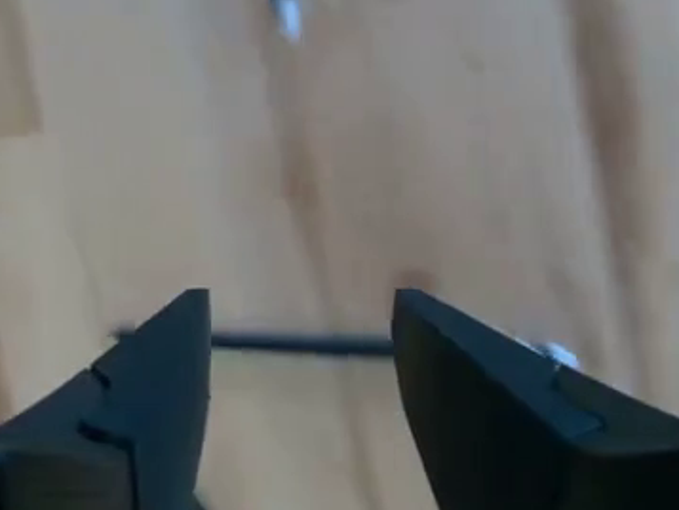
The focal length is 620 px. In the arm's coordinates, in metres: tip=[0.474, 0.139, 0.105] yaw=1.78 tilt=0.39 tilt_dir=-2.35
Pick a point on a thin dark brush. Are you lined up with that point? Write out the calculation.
Thin dark brush: at (288, 345)
Where the gripper would land: (351, 248)
Gap right in the picture: about -0.022 m
Gap up in the picture: about -0.034 m
Picture right, in the arm's axes = (cos(yaw), sin(yaw)) = (cos(1.78), sin(1.78)) = (-0.208, 0.978)
Picture up, in the arm's axes = (-sin(yaw), cos(yaw)) = (-0.978, -0.208)
Move = gap right * picture right + gap up * picture up = -0.022 * (-0.208, 0.978) + (-0.034) * (-0.978, -0.208) = (0.038, -0.014) m
Target = tip + move = (0.474, 0.139) + (0.038, -0.014) = (0.512, 0.125) m
Length of the move = sqrt(0.038^2 + (-0.014)^2) = 0.040 m
Lined up (within 0.02 m)? 0.040 >= 0.02, so no
